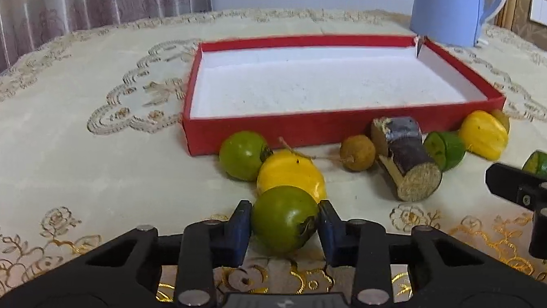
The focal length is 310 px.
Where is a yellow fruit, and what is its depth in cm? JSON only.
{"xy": [290, 176], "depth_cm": 18.4}
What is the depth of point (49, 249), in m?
0.142
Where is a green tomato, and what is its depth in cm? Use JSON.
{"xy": [286, 219], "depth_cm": 13.4}
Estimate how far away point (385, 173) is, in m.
0.216
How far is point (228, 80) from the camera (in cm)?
34.4
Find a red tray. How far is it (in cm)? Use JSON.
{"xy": [271, 135], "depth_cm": 23.1}
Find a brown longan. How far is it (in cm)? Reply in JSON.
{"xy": [357, 152], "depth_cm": 21.1}
